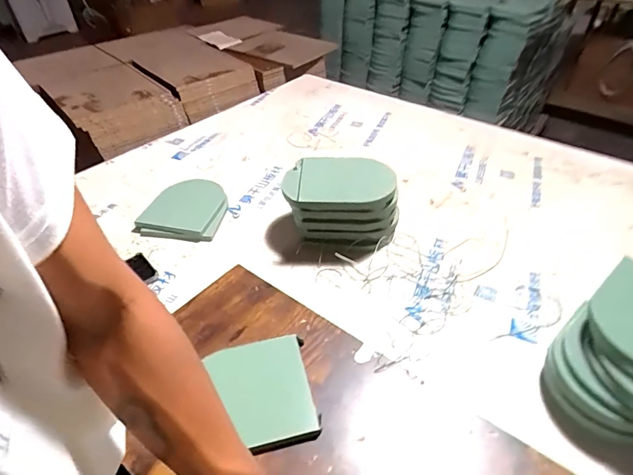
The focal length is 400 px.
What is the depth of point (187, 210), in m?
0.842
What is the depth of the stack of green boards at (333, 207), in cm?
76.4
